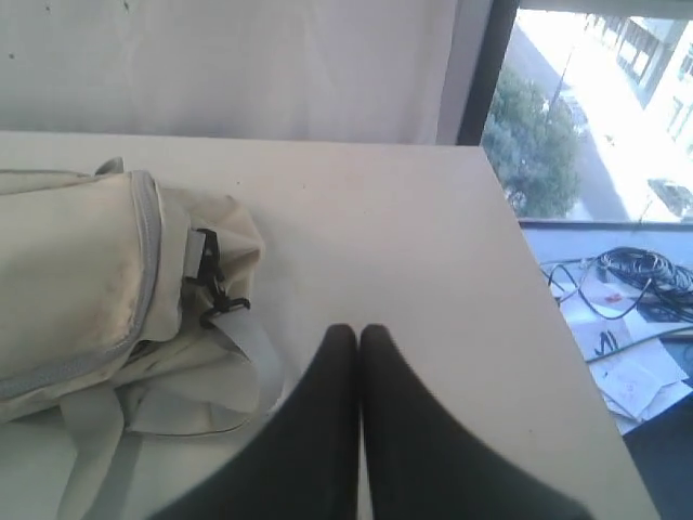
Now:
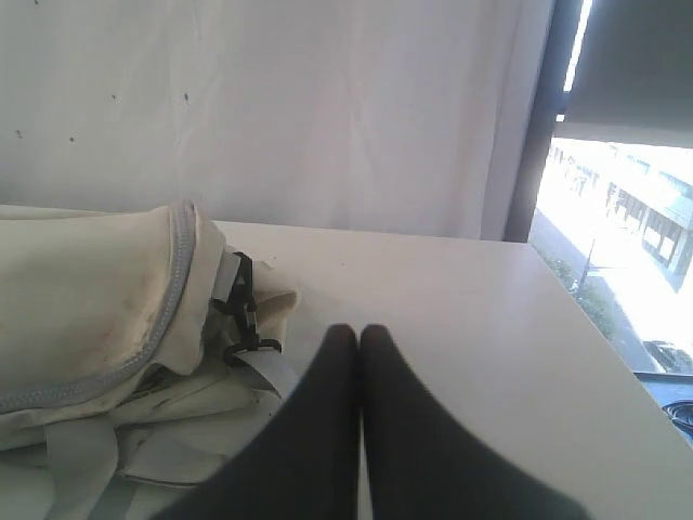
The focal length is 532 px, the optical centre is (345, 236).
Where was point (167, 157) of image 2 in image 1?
[114, 72]
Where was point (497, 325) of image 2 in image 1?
[444, 248]
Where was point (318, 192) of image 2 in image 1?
[276, 101]
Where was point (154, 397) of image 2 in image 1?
[144, 360]
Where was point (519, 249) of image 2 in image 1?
[472, 153]
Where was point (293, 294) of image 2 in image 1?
[258, 250]
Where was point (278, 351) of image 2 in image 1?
[247, 308]
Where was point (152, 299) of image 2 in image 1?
[130, 285]
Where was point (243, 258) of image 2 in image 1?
[207, 234]
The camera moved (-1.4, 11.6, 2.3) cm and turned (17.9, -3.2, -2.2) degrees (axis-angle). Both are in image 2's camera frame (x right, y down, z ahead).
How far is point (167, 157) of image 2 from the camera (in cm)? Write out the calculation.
In image 1: (114, 72)
Lens distortion: small
Without the rotation = (114, 72) rotated by (-17.9, 3.2, 2.2) degrees = (161, 237)
Disparity in y = 237 − 157 = 80 px
Pixels from centre = 237 − 236 = 1 px
Depth = (focal length × move down − pixels from centre × move ahead) ÷ disparity = (532 × 11.6 − 1 × 2.3) ÷ 80 = (6171.2 − 2.3) ÷ 80 = 6168.9 ÷ 80 = 77.1 cm
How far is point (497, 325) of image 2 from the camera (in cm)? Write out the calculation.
In image 1: (444, 248)
Lens distortion: small
Without the rotation = (444, 248) rotated by (-17.9, 3.2, 2.2) degrees = (478, 427)
Disparity in y = 427 − 325 = 102 px
Pixels from centre = 427 − 236 = 191 px
Depth = (focal length × move down − pixels from centre × move ahead) ÷ disparity = (532 × 11.6 − 191 × 2.3) ÷ 102 = (6171.2 − 439.3) ÷ 102 = 5731.9 ÷ 102 = 56.2 cm
